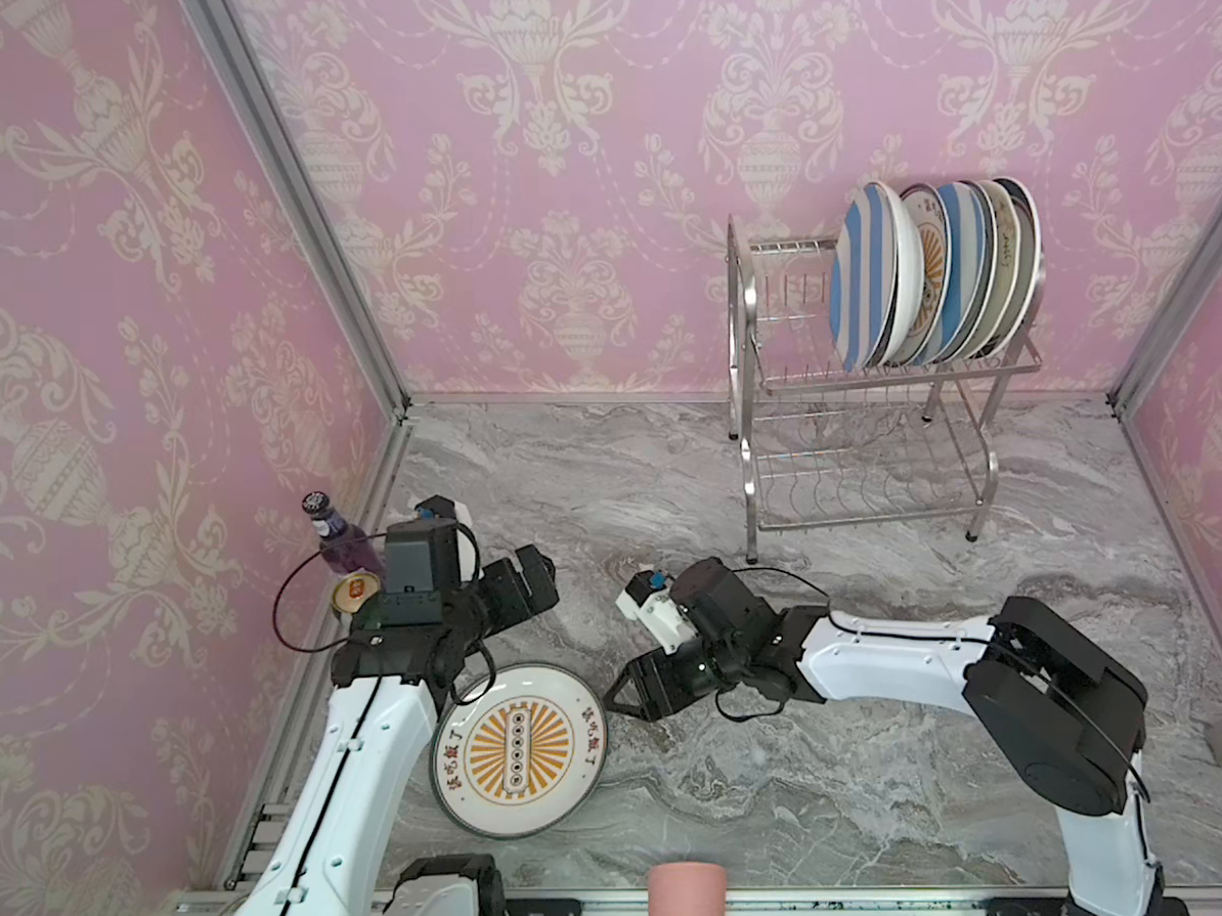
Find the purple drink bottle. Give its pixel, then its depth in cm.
(345, 547), 89.5 cm
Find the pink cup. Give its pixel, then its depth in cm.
(687, 898), 72.7 cm
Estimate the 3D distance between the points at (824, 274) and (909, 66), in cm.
24.8
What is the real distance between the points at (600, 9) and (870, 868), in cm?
96.4
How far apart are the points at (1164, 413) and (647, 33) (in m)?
0.928
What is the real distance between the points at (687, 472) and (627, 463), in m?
0.093
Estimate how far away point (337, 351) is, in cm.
111.9
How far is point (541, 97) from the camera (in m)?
0.901
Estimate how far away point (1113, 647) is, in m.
0.958
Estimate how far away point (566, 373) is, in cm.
124.3
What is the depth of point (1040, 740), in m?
0.496
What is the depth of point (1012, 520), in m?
1.081
